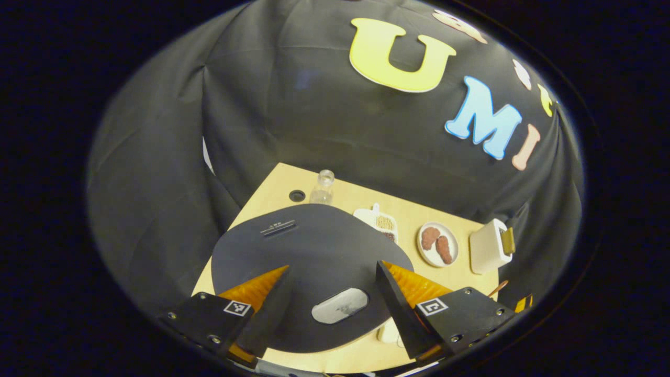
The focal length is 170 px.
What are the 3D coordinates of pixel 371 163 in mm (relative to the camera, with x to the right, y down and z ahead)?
(154, -135, 678)

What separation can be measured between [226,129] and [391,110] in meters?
0.692

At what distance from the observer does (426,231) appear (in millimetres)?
590

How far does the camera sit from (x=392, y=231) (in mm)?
570

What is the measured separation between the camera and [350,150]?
0.647 metres

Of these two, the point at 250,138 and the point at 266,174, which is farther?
the point at 266,174

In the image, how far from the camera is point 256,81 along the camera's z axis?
0.436m

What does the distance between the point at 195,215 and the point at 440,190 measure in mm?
1288

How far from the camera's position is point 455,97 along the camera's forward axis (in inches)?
15.17

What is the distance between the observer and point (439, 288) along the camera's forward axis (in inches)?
3.20

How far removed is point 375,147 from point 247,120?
1.783ft

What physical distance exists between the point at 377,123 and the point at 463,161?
1.453 feet

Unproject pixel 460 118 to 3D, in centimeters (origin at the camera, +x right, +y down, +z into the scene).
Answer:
(47.8, -31.7, 43.9)

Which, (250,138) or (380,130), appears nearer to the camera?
(380,130)

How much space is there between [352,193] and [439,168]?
0.421 metres

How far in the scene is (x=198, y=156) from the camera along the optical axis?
569 mm

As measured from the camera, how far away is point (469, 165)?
1.894 feet

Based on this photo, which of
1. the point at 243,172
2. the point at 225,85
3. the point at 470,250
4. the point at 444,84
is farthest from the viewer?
the point at 243,172

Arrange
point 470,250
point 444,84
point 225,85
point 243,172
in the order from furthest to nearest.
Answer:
point 243,172
point 470,250
point 225,85
point 444,84

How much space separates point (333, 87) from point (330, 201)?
0.428 m

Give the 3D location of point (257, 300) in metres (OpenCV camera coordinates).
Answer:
(-0.052, 0.084, 0.080)

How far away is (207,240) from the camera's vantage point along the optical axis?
0.760 metres

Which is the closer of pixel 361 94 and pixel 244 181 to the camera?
pixel 361 94
